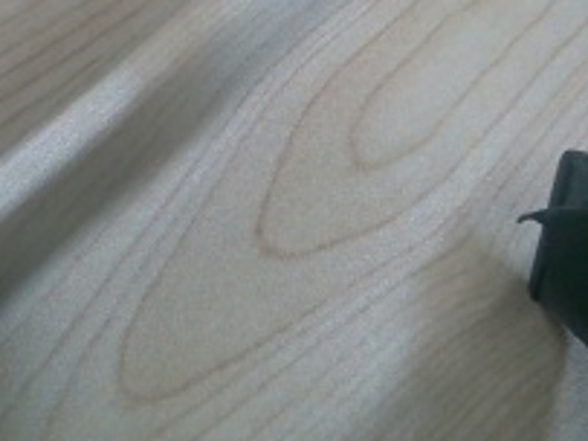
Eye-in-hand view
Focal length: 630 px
In camera coordinates, the spot at pixel (1, 239) has a depth of 9.1 cm.
Along the camera's viewing axis, the spot at pixel (15, 256) is 9.1 cm out.
distance from the spot at pixel (140, 137) to the spot at pixel (189, 410) is roughly 4.3 cm
The spot at pixel (97, 216) has a depth from the camera of 9.5 cm.
The spot at pixel (189, 410) and the spot at pixel (404, 149) differ in depth, and the closer of them is the spot at pixel (189, 410).
The scene depth at the spot at pixel (204, 361) is 9.1 cm.
The spot at pixel (140, 137) appears at a camera distance of 10.1 cm.
